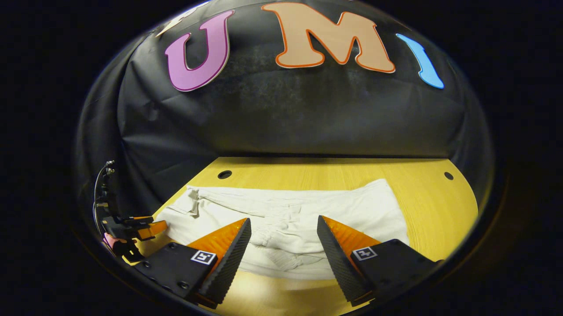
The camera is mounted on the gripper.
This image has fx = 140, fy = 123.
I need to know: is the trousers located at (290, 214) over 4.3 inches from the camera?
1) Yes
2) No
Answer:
1
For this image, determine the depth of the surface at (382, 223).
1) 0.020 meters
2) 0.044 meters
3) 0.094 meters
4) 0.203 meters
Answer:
4
